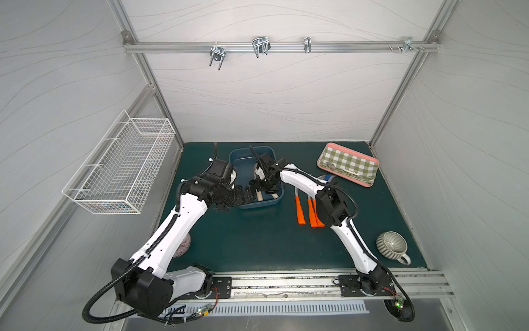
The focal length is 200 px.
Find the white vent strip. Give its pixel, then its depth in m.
(217, 308), 0.714 m
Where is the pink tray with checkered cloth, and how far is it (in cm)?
(357, 167), 112.0 cm
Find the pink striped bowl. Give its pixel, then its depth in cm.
(185, 245), 83.6 cm
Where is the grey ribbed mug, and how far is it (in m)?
(393, 245), 0.847 m
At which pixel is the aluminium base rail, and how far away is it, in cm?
(258, 285), 76.7 cm
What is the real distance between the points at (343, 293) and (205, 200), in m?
0.625
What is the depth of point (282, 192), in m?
0.940
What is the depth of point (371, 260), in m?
0.660
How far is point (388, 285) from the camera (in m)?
0.754
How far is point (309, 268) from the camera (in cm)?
81.3
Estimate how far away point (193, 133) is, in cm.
121.6
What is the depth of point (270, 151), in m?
1.109
